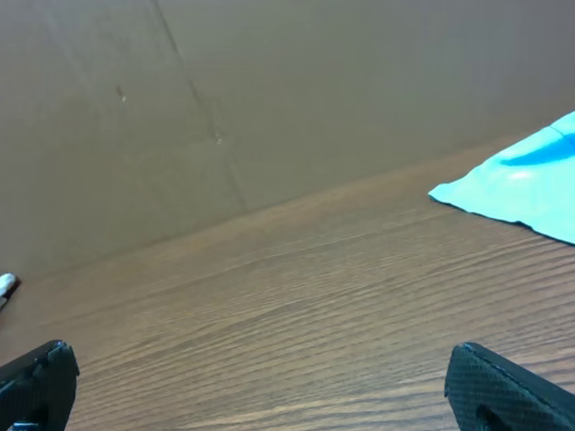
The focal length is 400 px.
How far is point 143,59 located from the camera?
1.736 ft

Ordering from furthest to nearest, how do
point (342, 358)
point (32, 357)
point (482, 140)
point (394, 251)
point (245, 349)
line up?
point (482, 140) → point (394, 251) → point (245, 349) → point (342, 358) → point (32, 357)

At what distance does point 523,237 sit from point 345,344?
0.663 ft

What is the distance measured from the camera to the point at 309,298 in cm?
41.2

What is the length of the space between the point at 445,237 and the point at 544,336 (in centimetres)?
15.3

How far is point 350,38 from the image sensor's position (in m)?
0.530

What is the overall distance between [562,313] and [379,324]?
0.435 ft

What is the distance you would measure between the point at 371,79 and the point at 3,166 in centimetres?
57.1

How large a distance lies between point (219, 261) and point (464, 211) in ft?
1.015

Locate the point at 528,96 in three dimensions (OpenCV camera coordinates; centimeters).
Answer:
(33.3, -16.5, 57.2)

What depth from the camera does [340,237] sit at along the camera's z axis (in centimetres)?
49.8

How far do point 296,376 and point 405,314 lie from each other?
0.354ft

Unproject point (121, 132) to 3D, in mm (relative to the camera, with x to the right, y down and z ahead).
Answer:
(-246, -123, 575)

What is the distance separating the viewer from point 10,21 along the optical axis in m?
0.498

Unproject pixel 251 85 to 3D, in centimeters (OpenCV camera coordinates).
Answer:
(-5.0, -18.0, 55.2)

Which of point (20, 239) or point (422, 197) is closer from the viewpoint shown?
point (422, 197)

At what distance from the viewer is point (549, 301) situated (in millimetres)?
319

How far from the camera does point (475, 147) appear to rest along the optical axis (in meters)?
0.594

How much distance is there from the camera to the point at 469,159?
566 millimetres

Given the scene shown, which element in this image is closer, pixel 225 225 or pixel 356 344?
pixel 356 344

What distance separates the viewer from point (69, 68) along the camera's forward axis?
1.736ft

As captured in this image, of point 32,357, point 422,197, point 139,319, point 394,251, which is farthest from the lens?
point 422,197

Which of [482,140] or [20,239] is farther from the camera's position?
[20,239]
